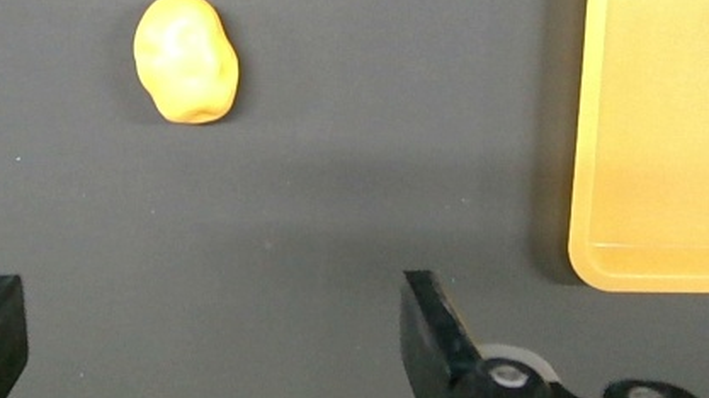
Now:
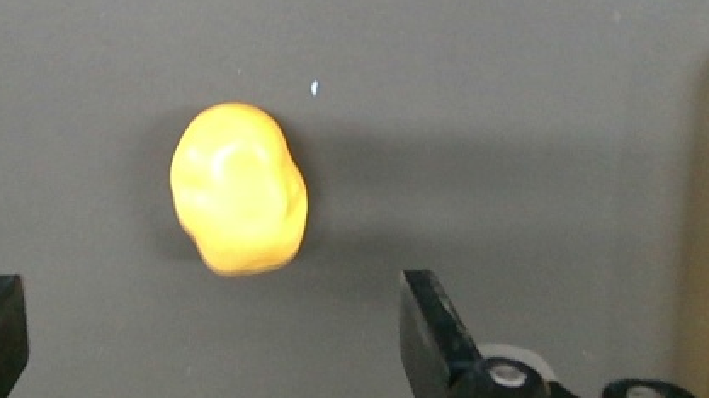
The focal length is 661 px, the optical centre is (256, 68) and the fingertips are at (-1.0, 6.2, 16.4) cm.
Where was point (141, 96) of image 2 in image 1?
out of view
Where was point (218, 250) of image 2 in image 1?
[170, 104]
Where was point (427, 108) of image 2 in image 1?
[334, 1]
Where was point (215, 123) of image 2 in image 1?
[166, 6]
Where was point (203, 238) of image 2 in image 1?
[158, 95]
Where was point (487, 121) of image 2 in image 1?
[380, 12]
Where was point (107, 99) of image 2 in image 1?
out of view
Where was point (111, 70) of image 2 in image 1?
out of view
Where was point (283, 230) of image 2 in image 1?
[219, 87]
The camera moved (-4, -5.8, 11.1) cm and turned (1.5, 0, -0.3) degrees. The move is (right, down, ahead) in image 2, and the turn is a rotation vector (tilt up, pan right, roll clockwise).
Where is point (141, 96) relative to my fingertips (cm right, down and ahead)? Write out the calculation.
Same point in image 1: out of view, so can't triangulate
Depth ≈ 37.2 cm
Right of the camera = (x - centre x) · depth / focal length = (141 - 256) · 37.2 / 661 = -6.5 cm
Down from the camera = (y - centre y) · depth / focal length = (96 - 68) · 37.2 / 661 = 1.6 cm
Offset = (right, down, depth) - fingertips = (-6.5, 1.6, 37.2) - (-1.0, 6.2, 16.4) = (-5.5, -4.6, 20.8) cm
Between the fingers? no
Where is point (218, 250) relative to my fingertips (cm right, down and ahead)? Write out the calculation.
Same point in image 1: (170, 104)
Lens distortion: small
Corrected for the turn = (170, 104) rotated by (-1.5, 0, 0.3) degrees = (170, 121)
Shift in y = 121 - 250 = -129 px
Pixels from centre = 121 - 68 = 53 px
Depth = (focal length · move down - pixels from centre · move ahead) / shift = (661 · (-5.8) - 53 · 11.1) / (-129) = (-3833.8 - 588.3) / (-129) = -4422.1 / (-129) = 34.3 cm
Right of the camera = (x - centre x) · depth / focal length = (218 - 256) · 34.3 / 661 = -2.0 cm
Down from the camera = (y - centre y) · depth / focal length = (250 - 68) · 34.3 / 661 = 9.4 cm
Offset = (right, down, depth) - fingertips = (-2.0, 9.4, 34.3) - (-1.0, 6.2, 16.4) = (-1.0, 3.2, 17.9) cm
Between the fingers? no
